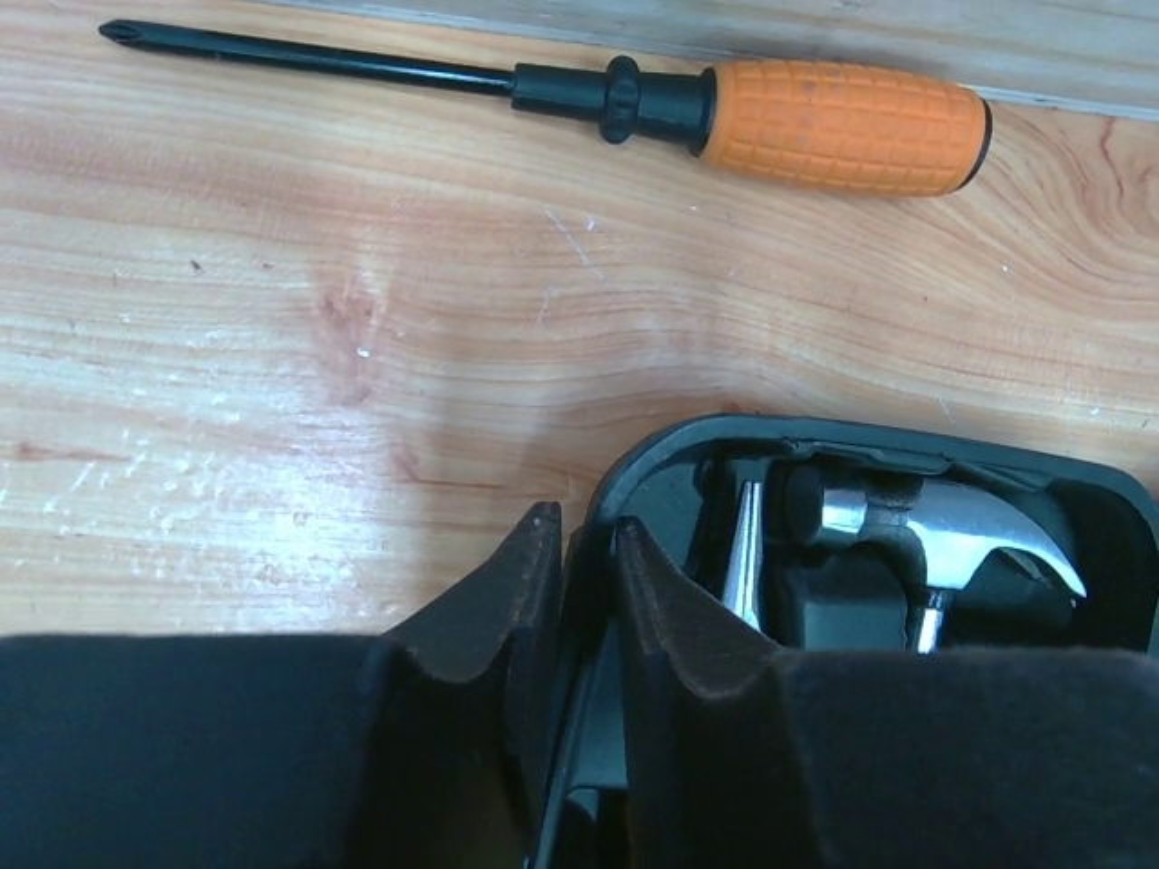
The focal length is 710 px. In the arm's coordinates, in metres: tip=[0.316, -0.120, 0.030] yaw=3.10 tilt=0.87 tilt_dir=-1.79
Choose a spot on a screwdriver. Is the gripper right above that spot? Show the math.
Screwdriver: pixel (826, 125)
Spot straight below the gripper: (586, 528)
Offset right in the image ~ 0.047 m
Offset up in the image ~ 0.086 m
Image right, in the arm's axes = (cos(yaw), sin(yaw)) = (cos(3.10), sin(3.10)) = (-0.999, 0.042)
Image up, in the arm's axes = (-sin(yaw), cos(yaw)) = (-0.042, -0.999)
Move = offset right * image right + offset up * image up = 0.047 * (-0.999, 0.042) + 0.086 * (-0.042, -0.999) = (-0.051, -0.084) m
New position = tip + move = (0.316, -0.120) + (-0.051, -0.084) = (0.265, -0.204) m
Distance to move = sqrt((-0.051)**2 + (-0.084)**2) = 0.098 m
Lined up (within 0.02 m)? 0.098 >= 0.02, so no
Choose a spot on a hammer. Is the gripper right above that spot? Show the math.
Hammer: pixel (938, 525)
Spot straight below the gripper: (586, 528)
Offset right in the image ~ 0.080 m
Offset up in the image ~ 0.000 m
Image right, in the arm's axes = (cos(yaw), sin(yaw)) = (cos(3.10), sin(3.10)) = (-0.999, 0.042)
Image up, in the arm's axes = (-sin(yaw), cos(yaw)) = (-0.042, -0.999)
Move = offset right * image right + offset up * image up = 0.080 * (-0.999, 0.042) + 0.000 * (-0.042, -0.999) = (-0.080, 0.003) m
New position = tip + move = (0.316, -0.120) + (-0.080, 0.003) = (0.236, -0.117) m
Distance to move = sqrt((-0.080)**2 + 0.003**2) = 0.080 m
Lined up (within 0.02 m)? 0.080 >= 0.02, so no
